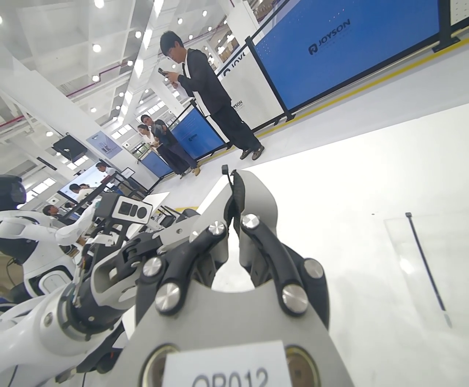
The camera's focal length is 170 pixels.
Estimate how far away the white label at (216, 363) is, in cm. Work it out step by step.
Real span ≈ 3.2 cm
Edge pixels: (165, 363), (286, 363)
Apparent span = 286 − 165 = 121 px
Distance = focal length × real span / apparent span = 170 × 3.2 / 121 = 4.5 cm
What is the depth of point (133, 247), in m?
0.161
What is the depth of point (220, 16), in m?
4.198
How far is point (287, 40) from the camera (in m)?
1.810
